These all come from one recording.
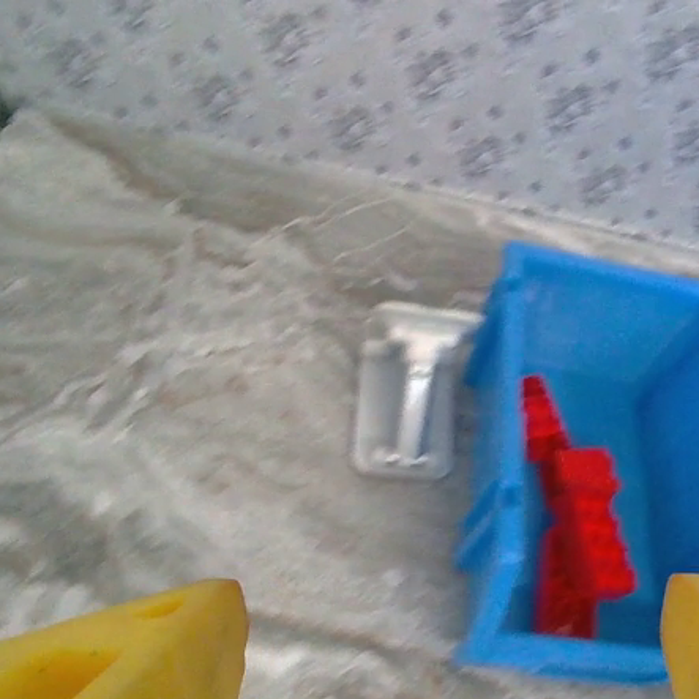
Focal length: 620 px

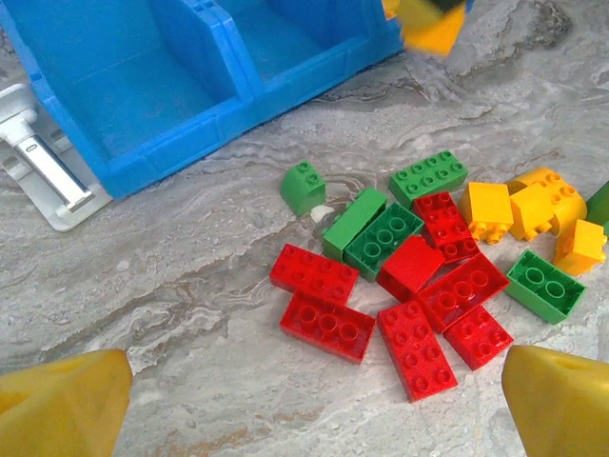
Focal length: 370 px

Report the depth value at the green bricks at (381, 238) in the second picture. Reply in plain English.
Close to 30.8 cm.
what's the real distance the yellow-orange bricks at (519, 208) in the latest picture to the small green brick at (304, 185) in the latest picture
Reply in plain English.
My estimate is 17.7 cm.
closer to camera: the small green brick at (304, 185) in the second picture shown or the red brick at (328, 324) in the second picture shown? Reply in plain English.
The closer one is the red brick.
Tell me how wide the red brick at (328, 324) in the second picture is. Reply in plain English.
It's about 3.3 cm across.
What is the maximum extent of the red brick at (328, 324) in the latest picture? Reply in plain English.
Maybe 6.4 cm.
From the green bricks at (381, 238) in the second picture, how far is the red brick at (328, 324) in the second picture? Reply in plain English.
Estimated: 8.4 cm.
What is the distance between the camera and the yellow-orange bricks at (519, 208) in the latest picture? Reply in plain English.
Somewhere near 30.1 cm.
